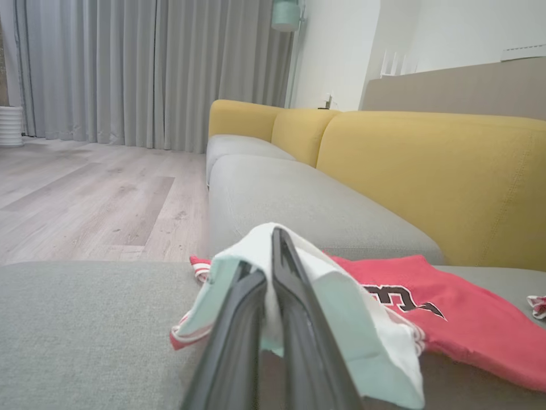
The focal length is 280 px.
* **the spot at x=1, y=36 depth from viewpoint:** 224.2 centimeters
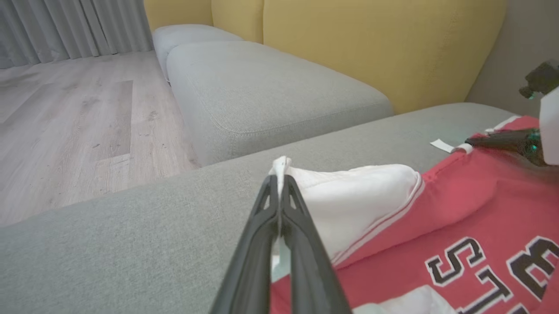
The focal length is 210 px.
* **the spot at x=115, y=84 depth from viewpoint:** 166.2 centimeters
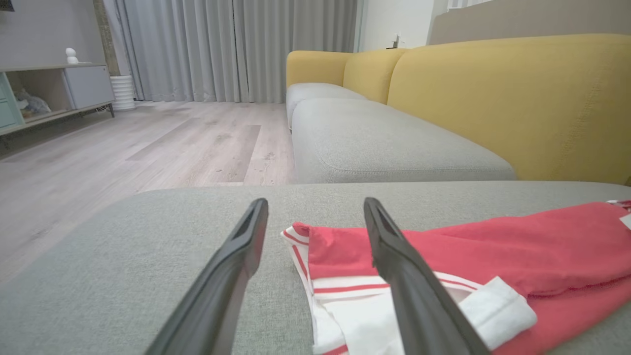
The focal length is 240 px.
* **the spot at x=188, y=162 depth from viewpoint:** 138.4 centimeters
